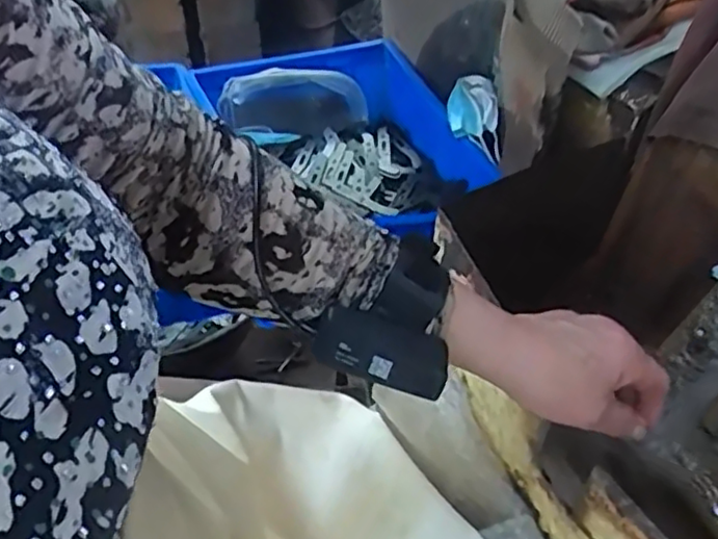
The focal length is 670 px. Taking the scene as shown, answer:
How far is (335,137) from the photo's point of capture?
91.6 cm

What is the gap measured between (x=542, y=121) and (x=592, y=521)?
406 millimetres

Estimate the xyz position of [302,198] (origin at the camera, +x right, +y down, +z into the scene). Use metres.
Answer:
(-0.030, -0.038, 0.359)

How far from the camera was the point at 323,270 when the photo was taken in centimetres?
36.0

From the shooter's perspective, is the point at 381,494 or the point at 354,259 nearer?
the point at 354,259

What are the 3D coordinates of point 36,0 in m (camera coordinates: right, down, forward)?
(-0.121, -0.101, 0.253)

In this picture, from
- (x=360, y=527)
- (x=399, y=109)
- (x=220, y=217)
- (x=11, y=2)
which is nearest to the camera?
(x=11, y=2)

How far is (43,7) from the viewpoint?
0.255 metres

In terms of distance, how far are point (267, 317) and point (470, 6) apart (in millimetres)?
546

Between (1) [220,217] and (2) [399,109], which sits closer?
(1) [220,217]

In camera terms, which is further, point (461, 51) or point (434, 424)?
point (461, 51)

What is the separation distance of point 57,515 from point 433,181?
79.4cm

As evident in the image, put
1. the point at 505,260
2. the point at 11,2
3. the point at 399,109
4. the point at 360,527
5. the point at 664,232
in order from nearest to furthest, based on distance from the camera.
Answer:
the point at 11,2
the point at 360,527
the point at 664,232
the point at 505,260
the point at 399,109

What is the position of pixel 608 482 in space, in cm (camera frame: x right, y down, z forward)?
(14.8, 12.6, 39.0)

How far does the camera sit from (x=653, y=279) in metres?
0.677

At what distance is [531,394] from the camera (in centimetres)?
40.3

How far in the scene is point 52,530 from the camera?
15.6 centimetres

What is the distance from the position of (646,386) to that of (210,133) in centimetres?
30.9

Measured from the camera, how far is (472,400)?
563 millimetres

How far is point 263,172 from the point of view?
352mm

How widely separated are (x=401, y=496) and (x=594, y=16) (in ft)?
1.651

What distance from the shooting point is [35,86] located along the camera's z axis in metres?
0.255

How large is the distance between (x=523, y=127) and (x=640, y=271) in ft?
0.642
